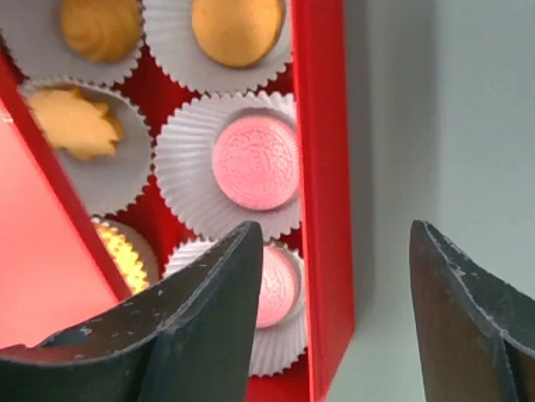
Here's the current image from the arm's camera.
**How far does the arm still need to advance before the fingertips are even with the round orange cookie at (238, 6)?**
About 4.9 inches, forward only.

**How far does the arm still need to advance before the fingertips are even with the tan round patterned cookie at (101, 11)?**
About 5.3 inches, forward only.

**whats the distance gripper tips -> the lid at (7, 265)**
roughly 4.0 inches

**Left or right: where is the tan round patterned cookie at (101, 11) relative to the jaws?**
Left!

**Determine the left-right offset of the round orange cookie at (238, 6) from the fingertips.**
My estimate is 1.7 inches left.

